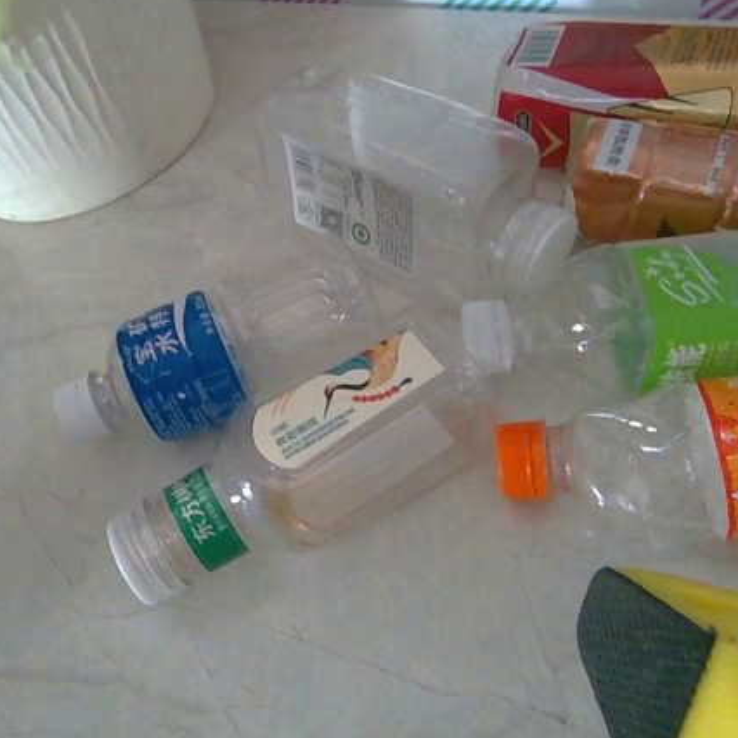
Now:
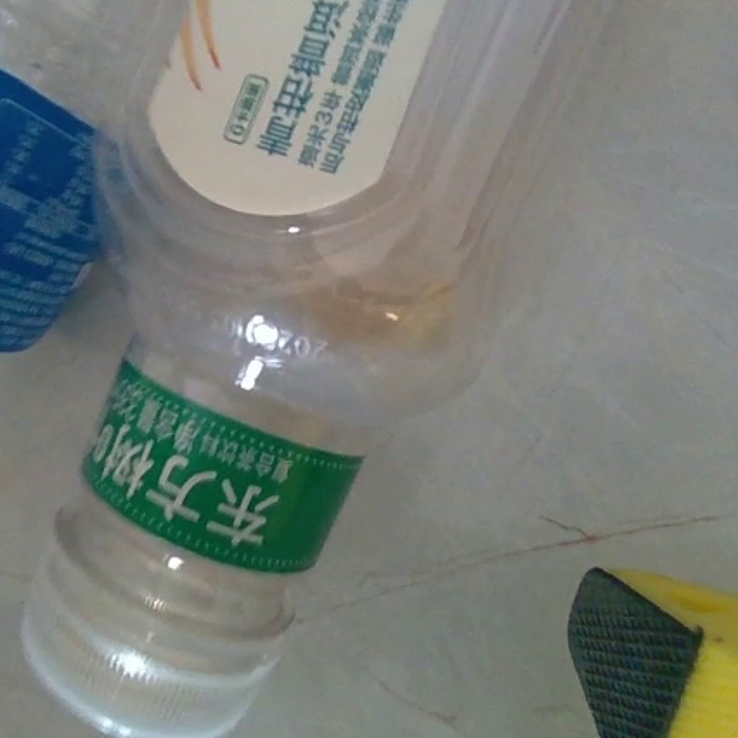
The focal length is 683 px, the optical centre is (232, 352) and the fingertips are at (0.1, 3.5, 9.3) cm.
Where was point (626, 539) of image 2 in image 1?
[310, 646]
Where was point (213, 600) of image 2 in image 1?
[177, 554]
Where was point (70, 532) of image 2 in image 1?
[147, 505]
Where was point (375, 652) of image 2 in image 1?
[205, 636]
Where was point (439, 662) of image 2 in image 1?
[222, 652]
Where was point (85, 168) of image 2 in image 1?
[232, 402]
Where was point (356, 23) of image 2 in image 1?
[317, 429]
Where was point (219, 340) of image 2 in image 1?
[233, 482]
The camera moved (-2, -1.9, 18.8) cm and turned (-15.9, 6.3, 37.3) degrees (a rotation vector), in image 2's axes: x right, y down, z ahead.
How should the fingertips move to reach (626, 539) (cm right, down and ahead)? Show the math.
Same point in image 1: (310, 646)
Lens distortion: small
With the camera's turn undone = (310, 646) rotated by (15.9, -6.3, -37.3) degrees = (329, 376)
Parallax in x = 329 - 626 = -297 px
Pixels from centre = 329 - 232 = 97 px
Depth = (focal length * move right - pixels from centre * move ahead) / parallax = (683 * (-2) - 97 * 18.8) / (-297) = (-1366 - 1823.6) / (-297) = -3189.6 / (-297) = 10.7 cm
Right of the camera = (x - centre x) * depth / focal length = (626 - 232) * 10.7 / 683 = 6.2 cm
Down from the camera = (y - centre y) * depth / focal length = (539 - 352) * 10.7 / 683 = 2.9 cm
From the fingertips = (right, down, depth) - fingertips = (6.2, 2.9, 10.7) - (0.1, 3.5, 9.3) = (6.1, -0.6, 1.4) cm
Between the fingers? no
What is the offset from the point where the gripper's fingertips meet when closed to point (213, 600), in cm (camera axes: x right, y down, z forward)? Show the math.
Same point in image 1: (177, 554)
Lens distortion: small
With the camera's turn undone = (177, 554) rotated by (15.9, -6.3, -37.3) degrees = (180, 387)
Parallax in y = 387 - 600 = -213 px
Pixels from centre = 387 - 352 = 35 px
Depth = (focal length * move down - pixels from centre * move ahead) / parallax = (683 * (-1.9) - 35 * 18.8) / (-213) = (-1297.7 - 658) / (-213) = -1955.7 / (-213) = 9.2 cm
Right of the camera = (x - centre x) * depth / focal length = (213 - 232) * 9.2 / 683 = -0.3 cm
Down from the camera = (y - centre y) * depth / focal length = (600 - 352) * 9.2 / 683 = 3.3 cm
From the fingertips = (right, down, depth) - fingertips = (-0.3, 3.3, 9.2) - (0.1, 3.5, 9.3) = (-0.4, -0.2, -0.1) cm
Between the fingers? yes
